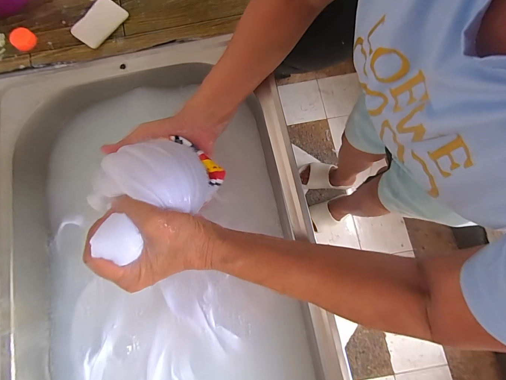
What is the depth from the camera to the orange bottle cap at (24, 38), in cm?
41.0
